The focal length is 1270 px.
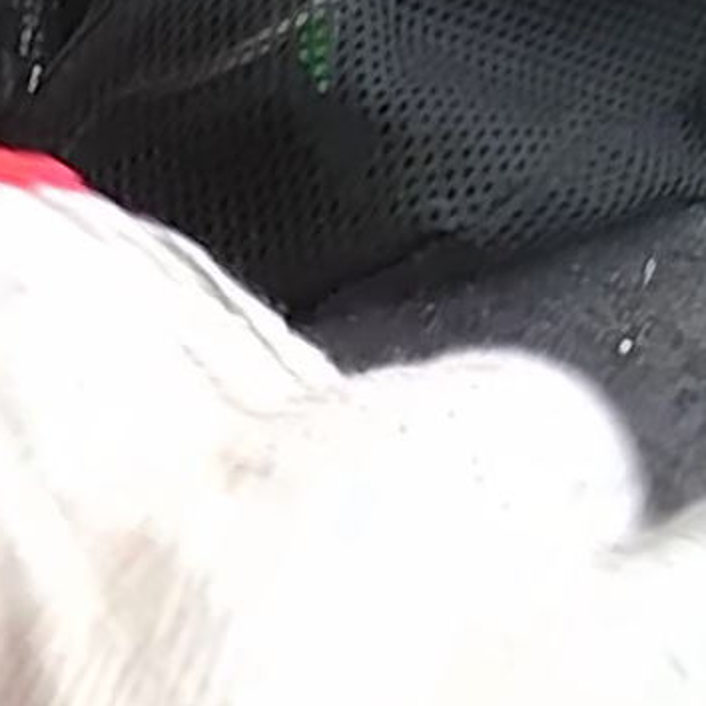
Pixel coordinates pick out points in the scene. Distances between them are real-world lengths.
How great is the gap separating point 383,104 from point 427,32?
0.028m

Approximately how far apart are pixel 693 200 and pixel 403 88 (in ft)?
0.268

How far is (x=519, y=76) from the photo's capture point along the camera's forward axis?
0.285 metres

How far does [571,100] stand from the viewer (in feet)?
0.954

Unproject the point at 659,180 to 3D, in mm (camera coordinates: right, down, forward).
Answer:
(71, -40, 298)

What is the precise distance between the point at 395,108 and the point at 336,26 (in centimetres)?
2.3

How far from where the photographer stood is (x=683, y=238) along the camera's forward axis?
29.8 cm

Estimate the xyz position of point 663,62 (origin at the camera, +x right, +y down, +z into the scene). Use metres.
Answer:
(0.076, -0.071, 0.315)

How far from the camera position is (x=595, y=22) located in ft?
1.000

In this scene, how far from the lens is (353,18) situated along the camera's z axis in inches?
10.79

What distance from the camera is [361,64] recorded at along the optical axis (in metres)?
0.270

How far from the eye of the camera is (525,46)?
0.292 metres

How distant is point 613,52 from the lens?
0.997 ft

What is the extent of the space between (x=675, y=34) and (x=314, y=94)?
3.94 inches

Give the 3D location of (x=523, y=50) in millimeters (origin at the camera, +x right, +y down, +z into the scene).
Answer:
(38, -67, 290)

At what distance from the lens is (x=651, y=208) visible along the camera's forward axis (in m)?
0.295
